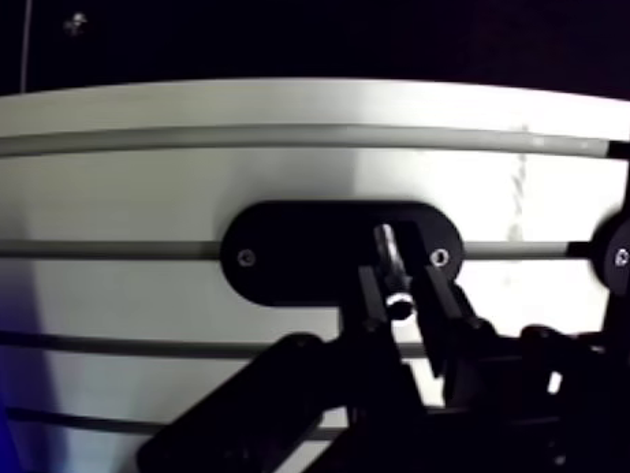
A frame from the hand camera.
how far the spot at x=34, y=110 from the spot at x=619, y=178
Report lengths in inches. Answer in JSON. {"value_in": 10.9}
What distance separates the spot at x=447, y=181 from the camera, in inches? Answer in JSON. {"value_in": 8.7}
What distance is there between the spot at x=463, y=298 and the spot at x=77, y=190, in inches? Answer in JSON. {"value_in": 6.7}
